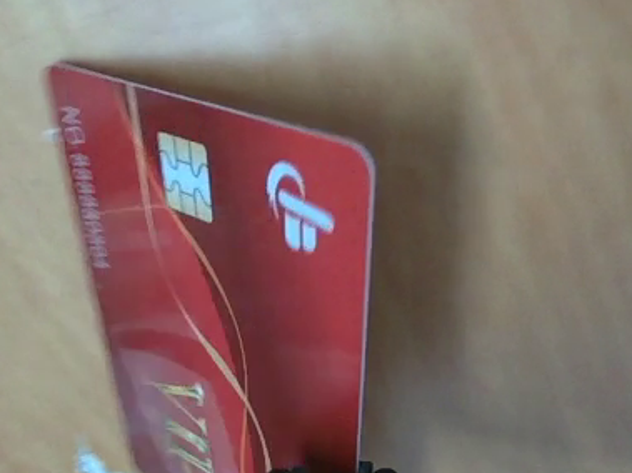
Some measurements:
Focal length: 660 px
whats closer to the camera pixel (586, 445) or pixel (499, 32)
That's pixel (499, 32).
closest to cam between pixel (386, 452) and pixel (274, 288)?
Pixel (274, 288).
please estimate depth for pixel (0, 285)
4.7 in or so.
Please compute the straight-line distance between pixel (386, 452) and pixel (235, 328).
Straight line: 1.6 in.
